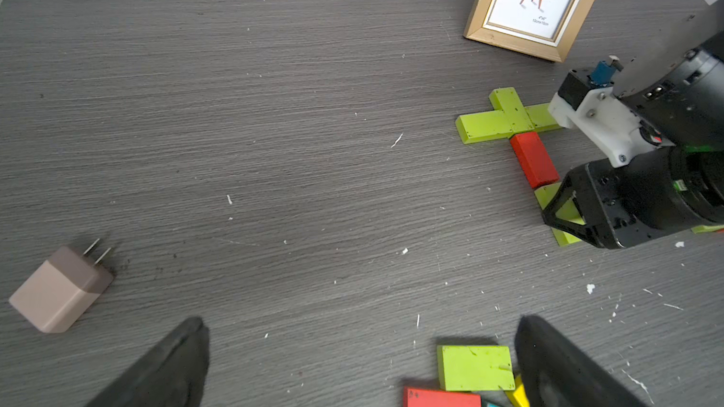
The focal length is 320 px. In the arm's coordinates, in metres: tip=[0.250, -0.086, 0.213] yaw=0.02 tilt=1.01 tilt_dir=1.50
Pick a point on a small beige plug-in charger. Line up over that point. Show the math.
Small beige plug-in charger: pixel (68, 281)
Going straight down, the gripper lands at: (323, 351)
Offset right in the picture ≈ -0.196 m
Offset up in the picture ≈ 0.042 m
Picture right, in the arm's axes = (cos(yaw), sin(yaw)) = (cos(0.02), sin(0.02)) = (1.000, 0.020)
Picture up, in the arm's axes = (-sin(yaw), cos(yaw)) = (-0.020, 1.000)
Move = offset right × picture right + offset up × picture up = -0.196 × (1.000, 0.020) + 0.042 × (-0.020, 1.000) = (-0.197, 0.038) m
Target = tip + move = (0.250, -0.086) + (-0.197, 0.038) = (0.053, -0.048) m
Distance to move = √((-0.197)² + 0.038²) = 0.201 m
Lined up before the move (within 0.02 m)? 0.201 ≥ 0.02, so no
